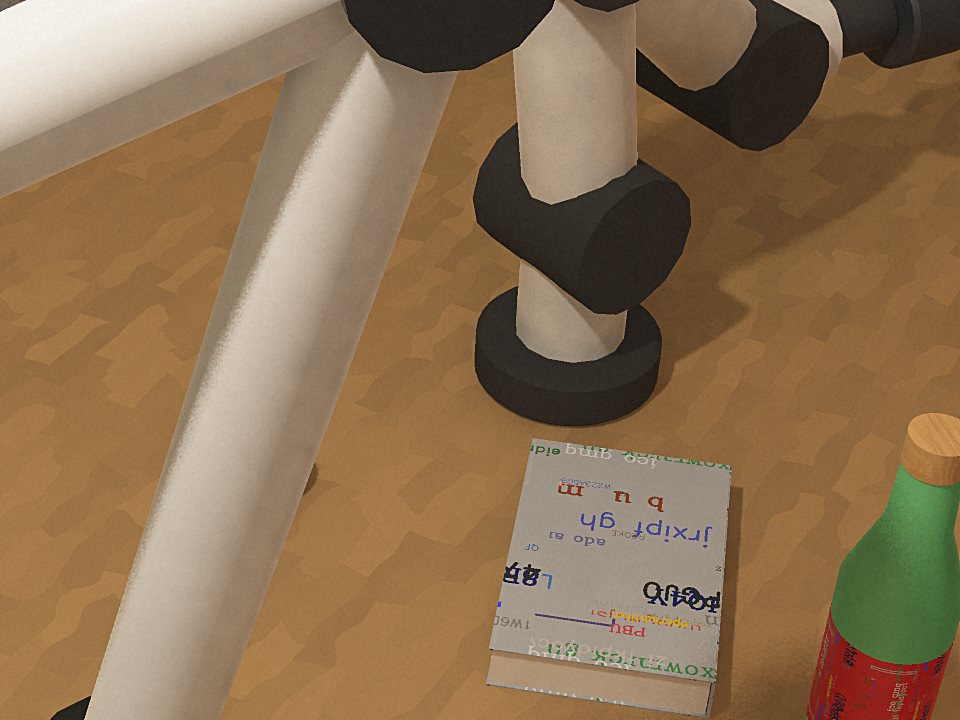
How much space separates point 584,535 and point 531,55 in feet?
0.897

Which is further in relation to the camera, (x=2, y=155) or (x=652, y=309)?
(x=652, y=309)

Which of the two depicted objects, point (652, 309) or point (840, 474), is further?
point (652, 309)

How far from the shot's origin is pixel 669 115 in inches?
58.24

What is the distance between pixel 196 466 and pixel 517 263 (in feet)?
2.305

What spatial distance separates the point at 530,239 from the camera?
1.101m

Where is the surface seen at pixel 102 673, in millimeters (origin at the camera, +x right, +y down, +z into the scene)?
(-143, 119, 689)

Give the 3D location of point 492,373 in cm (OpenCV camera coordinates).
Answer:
(0.8, 0.9, 116.4)

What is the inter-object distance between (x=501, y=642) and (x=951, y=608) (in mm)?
245

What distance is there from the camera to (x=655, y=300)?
127.5 centimetres

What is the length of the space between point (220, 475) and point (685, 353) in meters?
0.654

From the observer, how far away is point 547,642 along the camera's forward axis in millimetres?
973

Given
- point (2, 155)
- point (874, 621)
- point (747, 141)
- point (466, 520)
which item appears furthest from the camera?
point (747, 141)

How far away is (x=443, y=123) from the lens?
57.16 inches

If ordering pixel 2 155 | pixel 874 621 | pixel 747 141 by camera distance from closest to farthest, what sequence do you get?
pixel 2 155
pixel 874 621
pixel 747 141

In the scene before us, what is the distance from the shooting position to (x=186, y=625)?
25.63 inches

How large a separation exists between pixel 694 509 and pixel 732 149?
1.519ft

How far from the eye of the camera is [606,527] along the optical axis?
104.6 centimetres

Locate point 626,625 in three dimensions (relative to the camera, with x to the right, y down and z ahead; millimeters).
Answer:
(79, 144, 986)

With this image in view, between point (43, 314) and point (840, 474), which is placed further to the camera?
point (43, 314)

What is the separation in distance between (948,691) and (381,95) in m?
0.600

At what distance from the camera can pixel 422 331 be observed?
4.045 ft

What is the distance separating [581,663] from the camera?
0.963 meters
